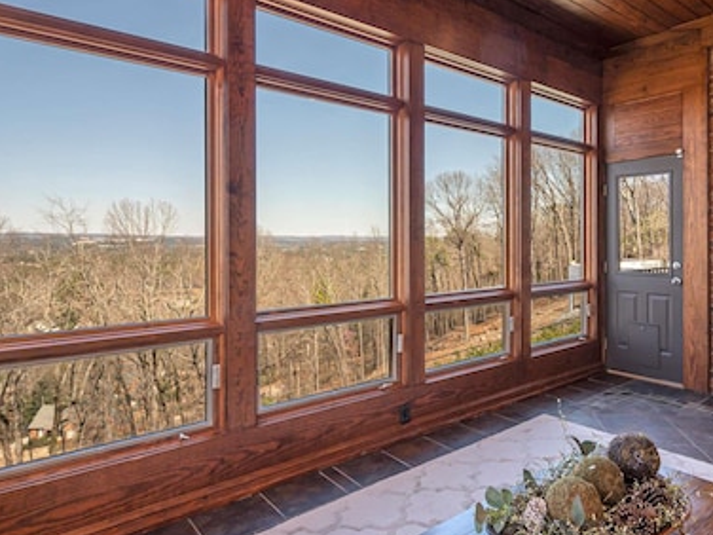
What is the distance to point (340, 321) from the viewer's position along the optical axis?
12.0ft

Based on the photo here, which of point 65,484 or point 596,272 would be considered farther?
point 596,272

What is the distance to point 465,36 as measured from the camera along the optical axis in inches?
159

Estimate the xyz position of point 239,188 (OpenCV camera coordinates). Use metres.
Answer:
(-0.62, -0.44, 3.18)

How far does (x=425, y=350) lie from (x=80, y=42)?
2.74m

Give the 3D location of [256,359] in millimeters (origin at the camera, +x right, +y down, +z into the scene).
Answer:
(-537, 517, 3314)

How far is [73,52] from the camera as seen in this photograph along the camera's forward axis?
113 inches

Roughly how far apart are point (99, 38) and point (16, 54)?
345mm

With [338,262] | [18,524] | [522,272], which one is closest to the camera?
[18,524]

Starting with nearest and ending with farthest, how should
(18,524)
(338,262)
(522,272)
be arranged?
1. (18,524)
2. (338,262)
3. (522,272)

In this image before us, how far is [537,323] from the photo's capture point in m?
4.80

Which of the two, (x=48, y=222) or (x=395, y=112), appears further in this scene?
(x=395, y=112)

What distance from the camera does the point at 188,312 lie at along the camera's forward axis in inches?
126

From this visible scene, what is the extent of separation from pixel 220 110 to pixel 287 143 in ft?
1.58

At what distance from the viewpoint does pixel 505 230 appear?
179 inches

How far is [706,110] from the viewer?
4.23m

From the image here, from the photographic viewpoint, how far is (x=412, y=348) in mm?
3925

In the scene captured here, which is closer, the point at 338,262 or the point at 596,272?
the point at 338,262

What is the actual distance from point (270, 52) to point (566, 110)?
9.93 ft

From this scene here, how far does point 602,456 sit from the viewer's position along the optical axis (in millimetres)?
1603

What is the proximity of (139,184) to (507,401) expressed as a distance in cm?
312

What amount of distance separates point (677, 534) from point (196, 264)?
8.51ft

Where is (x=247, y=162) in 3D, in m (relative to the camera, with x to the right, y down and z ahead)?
(-0.58, -0.60, 3.20)
